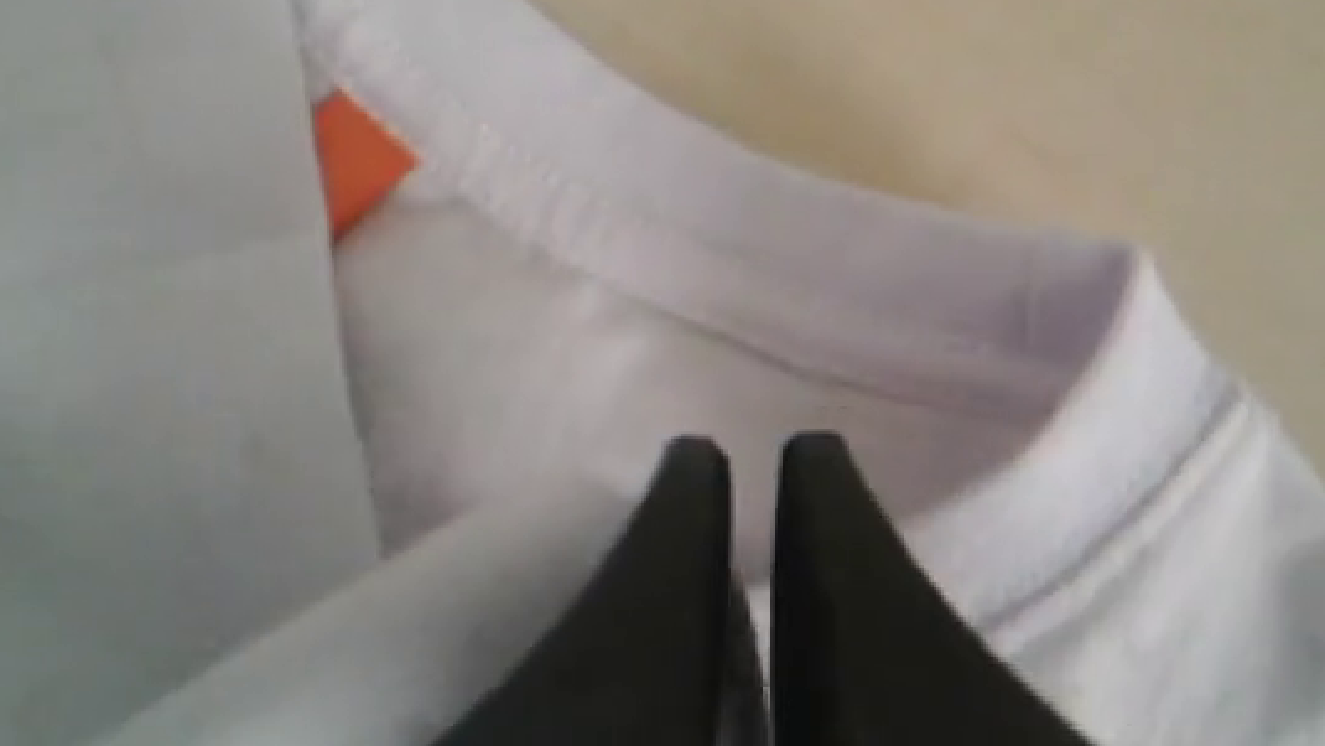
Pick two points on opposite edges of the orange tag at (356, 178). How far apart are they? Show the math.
Physical size ≈ 1.2 cm
Endpoints: (315, 137), (380, 202)
Size in pixels = √((380 − 315)² + (202 − 137)²) = 92 px
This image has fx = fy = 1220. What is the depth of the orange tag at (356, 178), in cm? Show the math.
Depth = focal length × physical size / size in pixels = 1220 × 1.2 / 92 = 15.9 cm
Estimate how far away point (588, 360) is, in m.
0.158
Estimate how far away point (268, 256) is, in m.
0.161
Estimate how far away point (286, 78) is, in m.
0.167
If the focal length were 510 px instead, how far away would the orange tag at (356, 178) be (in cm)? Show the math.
Depth = focal length × physical size / size in pixels = 510 × 1.2 / 92 = 6.7 cm
